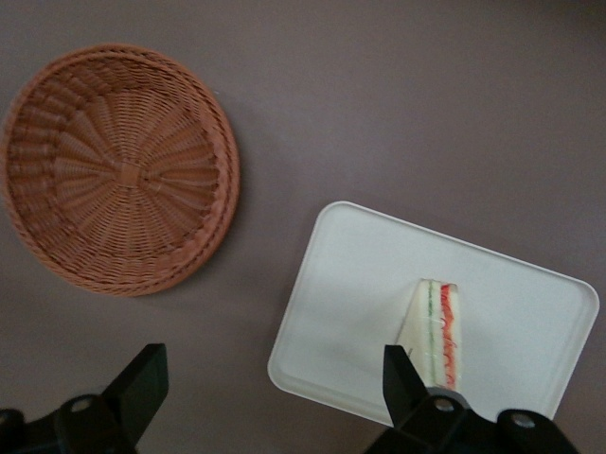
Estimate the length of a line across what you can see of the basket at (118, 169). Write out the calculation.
Real size ≈ 28.5 cm
Edges: (35, 77), (202, 262)
Size in the image = sqrt((202 - 35)^2 + (262 - 77)^2) = 249 px
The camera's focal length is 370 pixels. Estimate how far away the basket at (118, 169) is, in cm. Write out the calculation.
Distance from the camera = focal length * real size / size in the image = 370 * 28.5 / 249 = 42.3 cm
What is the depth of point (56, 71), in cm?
42.0
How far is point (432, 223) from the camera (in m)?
0.474
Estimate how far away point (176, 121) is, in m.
0.461
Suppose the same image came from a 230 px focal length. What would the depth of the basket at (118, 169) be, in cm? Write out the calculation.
Distance from the camera = focal length * real size / size in the image = 230 * 28.5 / 249 = 26.3 cm
